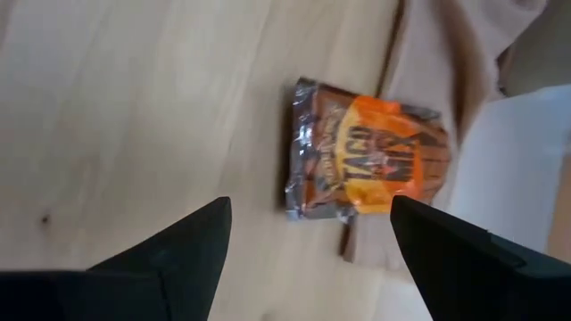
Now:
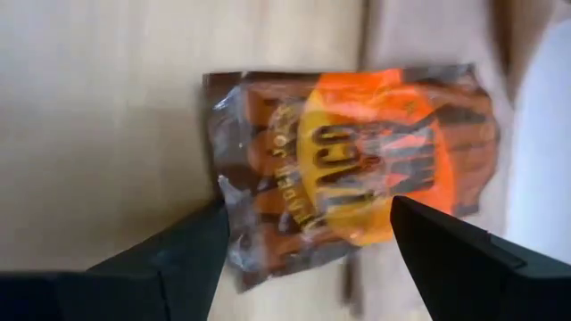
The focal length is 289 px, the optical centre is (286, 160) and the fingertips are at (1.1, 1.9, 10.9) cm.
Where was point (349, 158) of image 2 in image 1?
[364, 150]
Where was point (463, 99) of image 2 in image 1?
[432, 131]
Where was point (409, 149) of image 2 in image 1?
[398, 153]
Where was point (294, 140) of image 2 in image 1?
[336, 131]
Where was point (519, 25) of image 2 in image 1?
[469, 97]
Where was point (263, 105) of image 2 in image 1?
[323, 105]
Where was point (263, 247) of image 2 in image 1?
[303, 197]
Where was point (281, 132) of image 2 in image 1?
[330, 124]
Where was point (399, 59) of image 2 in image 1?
[400, 98]
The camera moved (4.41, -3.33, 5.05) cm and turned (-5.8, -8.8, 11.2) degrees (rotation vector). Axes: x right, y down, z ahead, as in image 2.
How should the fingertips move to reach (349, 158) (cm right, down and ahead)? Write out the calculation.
Same point in image 1: (364, 150)
Lens distortion: small
Corrected for the turn = (364, 150) rotated by (5.8, 8.8, -11.2) degrees = (408, 99)
Parallax in x = 408 − 349 = 59 px
Pixels from centre = 408 − 286 = 122 px
Depth = (focal length × move right − pixels from centre × move ahead) ÷ parallax = (289 × 4.41 − 122 × 5.05) ÷ 59 = (1274.49 − 616.1) ÷ 59 = 658.39 ÷ 59 = 11.2 cm
Right of the camera = (x − centre x) × depth ÷ focal length = (349 − 286) × 11.2 ÷ 289 = 2.4 cm
Down from the camera = (y − centre y) × depth ÷ focal length = (158 − 160) × 11.2 ÷ 289 = -0.1 cm
From the fingertips = (right, down, depth) − fingertips = (2.4, -0.1, 11.2) − (1.1, 1.9, 10.9) = (1.3, -2.0, 0.3) cm
If I closed now, would that point be between the fingertips? maybe
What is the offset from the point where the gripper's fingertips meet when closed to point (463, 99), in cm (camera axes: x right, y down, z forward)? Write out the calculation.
Same point in image 1: (432, 131)
Lens distortion: small
Corrected for the turn = (432, 131) rotated by (5.8, 8.8, -11.2) degrees = (484, 61)
Parallax in y = 61 − 99 = -38 px
Pixels from centre = 61 − 160 = -99 px
Depth = (focal length × move down − pixels from centre × move ahead) ÷ parallax = (289 × (-3.33) − (-99) × 5.05) ÷ (-38) = (-962.37 − (-499.95)) ÷ (-38) = -462.42 ÷ (-38) = 12.2 cm
Right of the camera = (x − centre x) × depth ÷ focal length = (463 − 286) × 12.2 ÷ 289 = 7.5 cm
Down from the camera = (y − centre y) × depth ÷ focal length = (99 − 160) × 12.2 ÷ 289 = -2.6 cm
From the fingertips = (right, down, depth) − fingertips = (7.5, -2.6, 12.2) − (1.1, 1.9, 10.9) = (6.4, -4.5, 1.3) cm
If I closed now, would that point be between the fingertips? no
